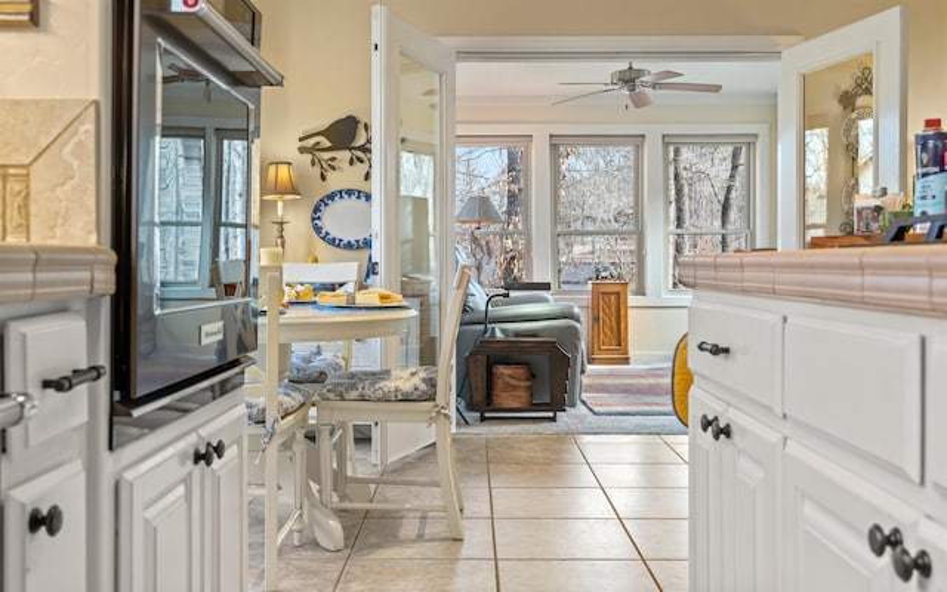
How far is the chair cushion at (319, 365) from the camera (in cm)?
311.3
